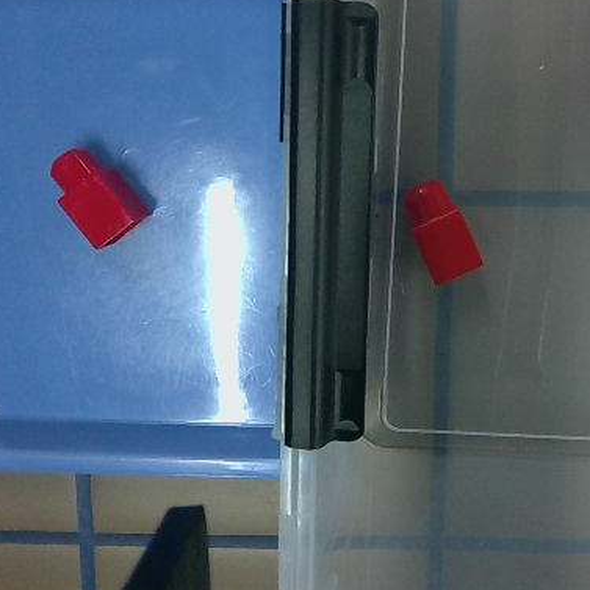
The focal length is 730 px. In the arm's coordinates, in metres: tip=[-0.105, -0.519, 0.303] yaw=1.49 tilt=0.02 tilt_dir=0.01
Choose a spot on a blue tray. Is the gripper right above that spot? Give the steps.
Blue tray: pixel (49, 35)
Going straight down, the gripper lands at: (391, 287)
Error right in the picture ≈ -0.204 m
Error up in the picture ≈ 0.161 m
Picture right, in the arm's axes = (cos(yaw), sin(yaw)) = (cos(1.49), sin(1.49)) = (0.081, 0.997)
Picture up, in the arm's axes = (-sin(yaw), cos(yaw)) = (-0.997, 0.081)
Move = error right × picture right + error up × picture up = -0.204 × (0.081, 0.997) + 0.161 × (-0.997, 0.081) = (-0.177, -0.190) m
Goal = tip + move = (-0.105, -0.519) + (-0.177, -0.190) = (-0.282, -0.709) m
Distance to move = √((-0.177)² + (-0.190)²) = 0.260 m
Lined up (within 0.02 m)? 0.260 ≥ 0.02, so no
